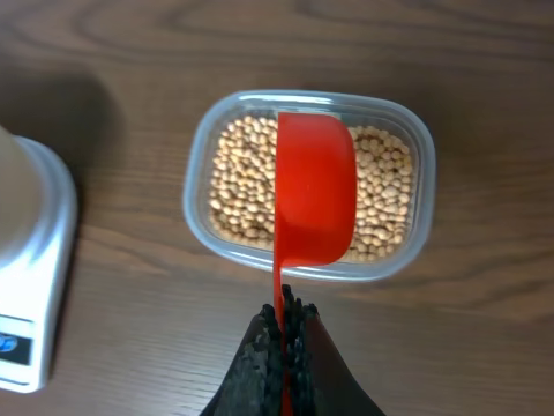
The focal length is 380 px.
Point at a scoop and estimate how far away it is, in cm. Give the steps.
Location: (315, 151)
Opposite edges: (275, 223), (354, 224)
Apparent size = √((354 − 275)² + (224 − 223)²) = 79 px
Real size ≈ 2.7 cm
Distance = focal length × real size / apparent size = 380 × 2.7 / 79 = 13.0 cm
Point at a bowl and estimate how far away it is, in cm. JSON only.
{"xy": [359, 110], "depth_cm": 24.7}
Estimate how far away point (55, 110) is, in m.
0.38
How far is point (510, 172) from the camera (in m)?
0.29
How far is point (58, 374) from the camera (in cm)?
32.8
